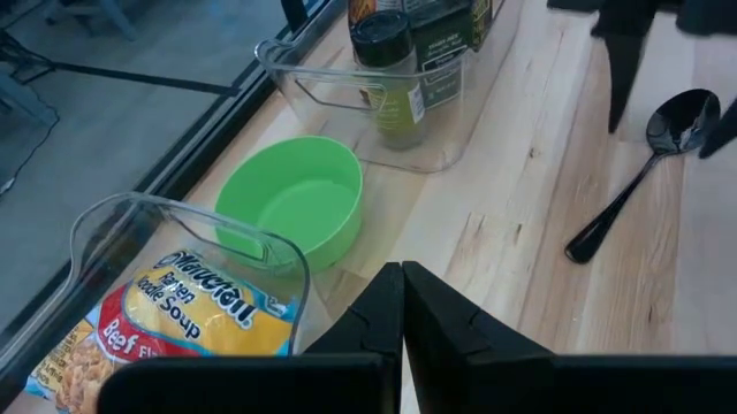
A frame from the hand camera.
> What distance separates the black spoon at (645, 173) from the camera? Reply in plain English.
Maybe 27.2 cm.
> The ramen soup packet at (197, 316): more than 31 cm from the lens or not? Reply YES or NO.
NO
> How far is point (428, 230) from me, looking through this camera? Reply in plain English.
It's about 28.8 cm away.
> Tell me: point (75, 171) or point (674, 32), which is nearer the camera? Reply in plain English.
Point (674, 32) sits closer.
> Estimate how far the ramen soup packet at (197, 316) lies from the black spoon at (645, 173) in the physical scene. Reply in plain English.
Estimated: 31.1 cm.
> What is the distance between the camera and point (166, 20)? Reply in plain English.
The depth is 306.3 cm.
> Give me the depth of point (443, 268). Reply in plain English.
About 26.7 cm from the camera.
